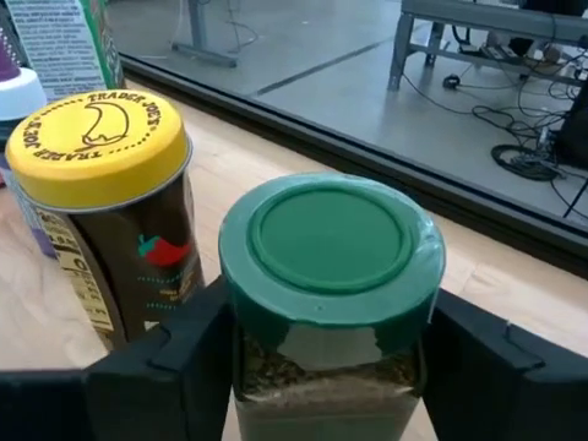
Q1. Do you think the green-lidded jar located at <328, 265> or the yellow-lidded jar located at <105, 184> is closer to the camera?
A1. The green-lidded jar, by the look of it.

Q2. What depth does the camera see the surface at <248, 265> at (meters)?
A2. That's 0.071 m.

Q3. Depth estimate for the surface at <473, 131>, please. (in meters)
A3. Approximately 2.154 m.

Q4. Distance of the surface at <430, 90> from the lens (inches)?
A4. Approximately 100.9 in.

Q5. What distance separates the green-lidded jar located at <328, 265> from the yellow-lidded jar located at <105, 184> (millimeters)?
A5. About 62 mm, straight-line.

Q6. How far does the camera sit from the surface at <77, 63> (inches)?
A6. I'd estimate 8.5 in.

